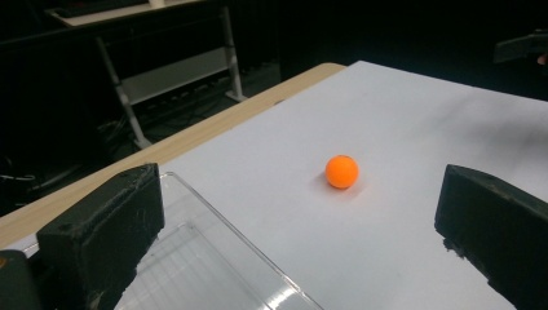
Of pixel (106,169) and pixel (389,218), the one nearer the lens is pixel (389,218).
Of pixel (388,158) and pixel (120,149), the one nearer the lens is pixel (388,158).
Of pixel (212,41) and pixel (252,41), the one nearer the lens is pixel (212,41).
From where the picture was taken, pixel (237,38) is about 227 cm away.
